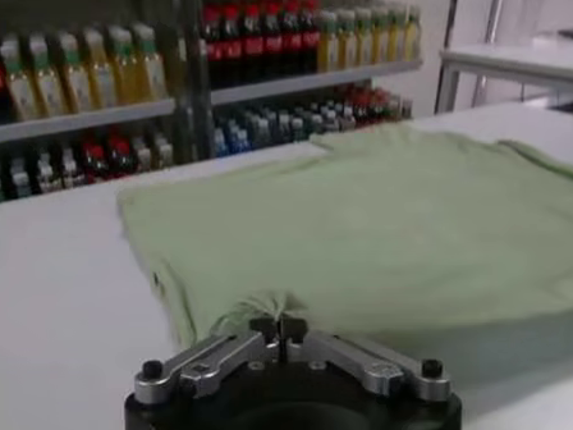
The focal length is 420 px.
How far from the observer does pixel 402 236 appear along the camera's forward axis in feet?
1.50

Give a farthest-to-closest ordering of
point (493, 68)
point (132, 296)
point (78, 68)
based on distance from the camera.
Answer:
point (493, 68) → point (78, 68) → point (132, 296)

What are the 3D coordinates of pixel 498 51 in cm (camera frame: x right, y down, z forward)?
(69.4, -53.7, 145.5)

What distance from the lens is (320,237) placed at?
1.500 feet

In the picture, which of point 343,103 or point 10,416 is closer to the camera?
point 10,416

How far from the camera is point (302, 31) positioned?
1413mm

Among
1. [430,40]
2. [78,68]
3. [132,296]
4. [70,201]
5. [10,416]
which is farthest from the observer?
[430,40]

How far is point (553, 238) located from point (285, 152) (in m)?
0.37

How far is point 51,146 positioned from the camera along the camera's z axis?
4.365 ft

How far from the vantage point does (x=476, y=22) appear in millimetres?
2517

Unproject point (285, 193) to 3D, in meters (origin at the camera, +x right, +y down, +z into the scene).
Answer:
(-0.002, -0.027, 0.546)

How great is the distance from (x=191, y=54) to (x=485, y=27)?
2.10m

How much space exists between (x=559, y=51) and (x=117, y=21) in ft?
4.69

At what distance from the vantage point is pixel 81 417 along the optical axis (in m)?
0.27

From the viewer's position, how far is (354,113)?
163.0 centimetres

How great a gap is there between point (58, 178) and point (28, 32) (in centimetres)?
47.1

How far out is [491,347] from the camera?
1.090 feet

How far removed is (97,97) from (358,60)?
0.91m

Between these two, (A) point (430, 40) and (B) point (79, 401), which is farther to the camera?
(A) point (430, 40)

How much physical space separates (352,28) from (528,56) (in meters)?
0.55

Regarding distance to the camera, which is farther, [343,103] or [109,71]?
[343,103]

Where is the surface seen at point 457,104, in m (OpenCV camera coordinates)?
(1.051, -0.684, 2.717)

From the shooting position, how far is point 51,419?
0.27 m
